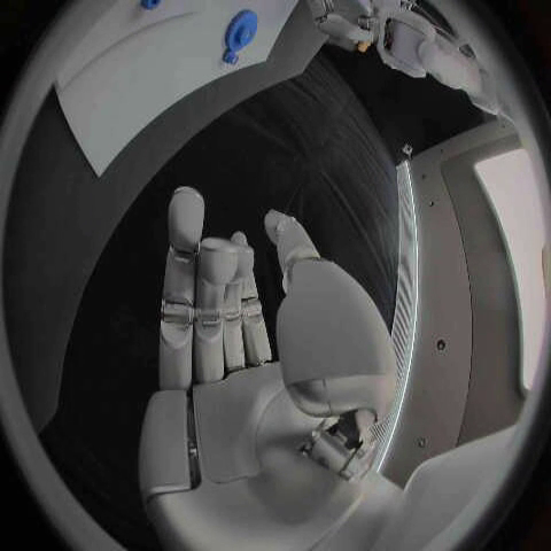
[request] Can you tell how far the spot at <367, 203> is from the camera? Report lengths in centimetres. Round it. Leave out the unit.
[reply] 130
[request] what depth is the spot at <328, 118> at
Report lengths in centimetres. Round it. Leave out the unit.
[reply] 107
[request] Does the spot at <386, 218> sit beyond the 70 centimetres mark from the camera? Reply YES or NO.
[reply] YES
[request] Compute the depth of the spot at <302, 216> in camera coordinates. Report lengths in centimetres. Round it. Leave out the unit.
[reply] 82
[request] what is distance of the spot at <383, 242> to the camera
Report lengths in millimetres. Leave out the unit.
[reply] 1460
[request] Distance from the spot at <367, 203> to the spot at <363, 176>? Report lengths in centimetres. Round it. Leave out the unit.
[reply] 25
